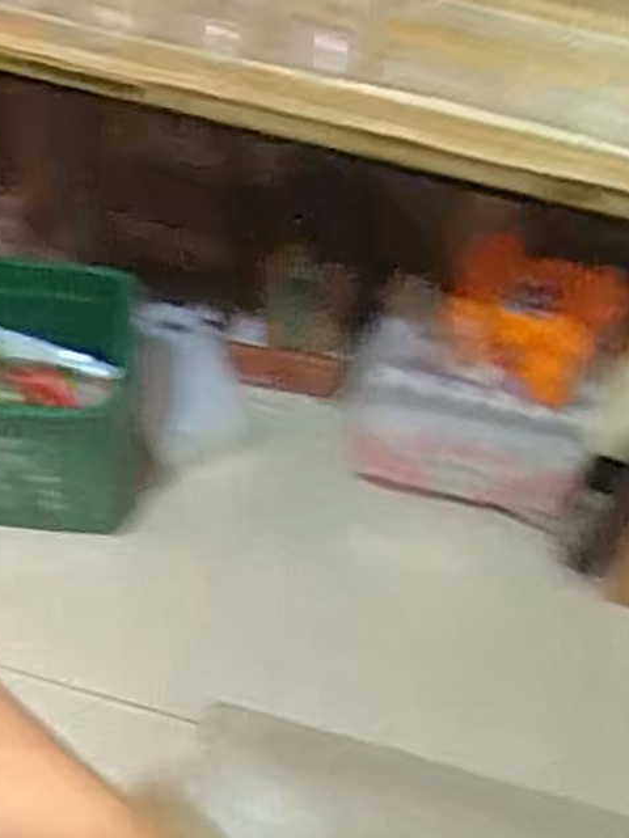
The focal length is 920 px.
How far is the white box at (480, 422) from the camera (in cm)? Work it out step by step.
Edge pixels: (349, 390), (584, 459)
Real size ~ 37.2 cm
Apparent size = sqrt((584 - 349)**2 + (459 - 390)**2) = 245 px
Depth = focal length * real size / apparent size = 920 * 37.2 / 245 = 139.7 cm
